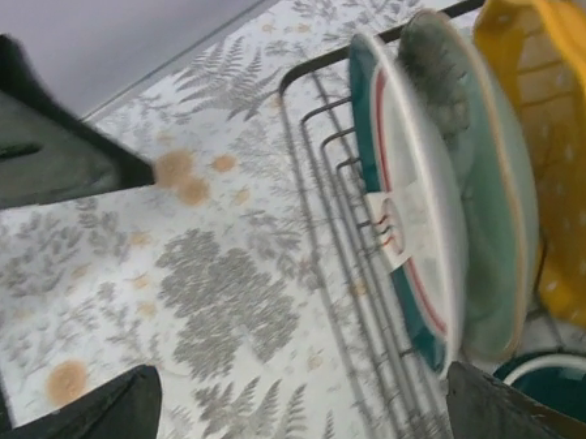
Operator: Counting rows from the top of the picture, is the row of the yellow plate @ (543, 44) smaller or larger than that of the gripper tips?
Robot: smaller
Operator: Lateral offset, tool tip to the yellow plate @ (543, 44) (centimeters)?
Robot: right by 11.3 centimeters
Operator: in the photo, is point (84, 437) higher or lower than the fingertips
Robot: lower
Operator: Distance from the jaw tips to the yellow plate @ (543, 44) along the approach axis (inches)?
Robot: 7.2 inches
